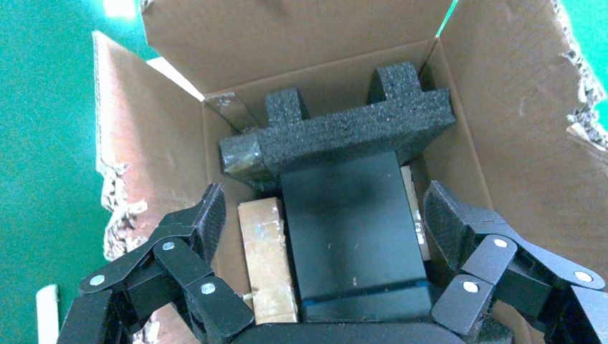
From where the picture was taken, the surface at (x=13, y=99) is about 0.435 m away.
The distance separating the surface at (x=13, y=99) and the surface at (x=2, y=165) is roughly 0.095 m.
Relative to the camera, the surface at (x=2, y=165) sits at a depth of 0.426 m.
